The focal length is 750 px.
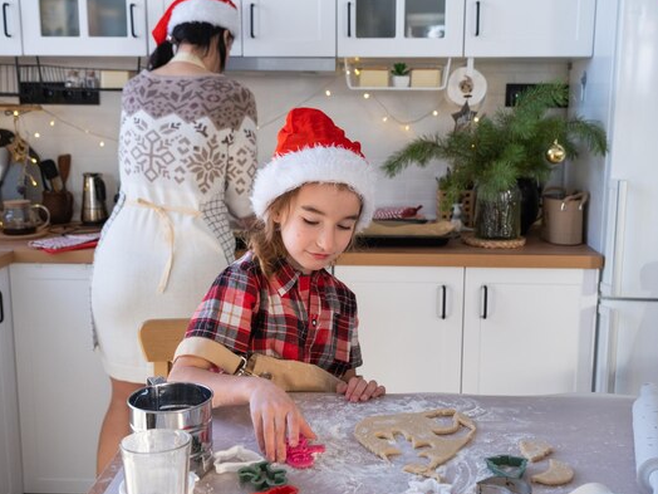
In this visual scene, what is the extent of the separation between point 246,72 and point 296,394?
74.9 inches

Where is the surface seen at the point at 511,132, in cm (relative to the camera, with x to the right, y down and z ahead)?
(58, -37, 238)

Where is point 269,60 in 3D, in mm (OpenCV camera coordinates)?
(-203, -633, 2557)

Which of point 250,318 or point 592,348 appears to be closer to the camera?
point 250,318

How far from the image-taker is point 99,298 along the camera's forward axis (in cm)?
202

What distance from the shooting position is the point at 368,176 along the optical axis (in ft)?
4.66

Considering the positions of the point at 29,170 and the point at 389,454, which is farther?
the point at 29,170

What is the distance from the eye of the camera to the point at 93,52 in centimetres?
262

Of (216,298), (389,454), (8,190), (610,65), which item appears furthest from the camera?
(8,190)

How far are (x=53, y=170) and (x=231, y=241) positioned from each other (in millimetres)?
1167

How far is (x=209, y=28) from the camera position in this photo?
2.07 m

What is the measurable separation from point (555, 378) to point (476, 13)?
4.09ft

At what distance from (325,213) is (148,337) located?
0.42 meters

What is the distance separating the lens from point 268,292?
4.56ft

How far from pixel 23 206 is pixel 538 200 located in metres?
1.82

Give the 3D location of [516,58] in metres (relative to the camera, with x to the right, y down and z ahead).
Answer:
(0.68, -0.68, 2.70)

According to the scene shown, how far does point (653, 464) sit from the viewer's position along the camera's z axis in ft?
2.97

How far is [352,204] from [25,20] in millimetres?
1768

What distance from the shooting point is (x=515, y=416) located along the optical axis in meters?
1.15

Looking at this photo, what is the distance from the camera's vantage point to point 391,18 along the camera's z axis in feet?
8.44

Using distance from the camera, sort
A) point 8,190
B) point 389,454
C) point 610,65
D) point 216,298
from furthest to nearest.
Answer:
point 8,190, point 610,65, point 216,298, point 389,454

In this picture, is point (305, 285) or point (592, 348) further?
point (592, 348)

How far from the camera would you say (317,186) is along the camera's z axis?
1.37 metres
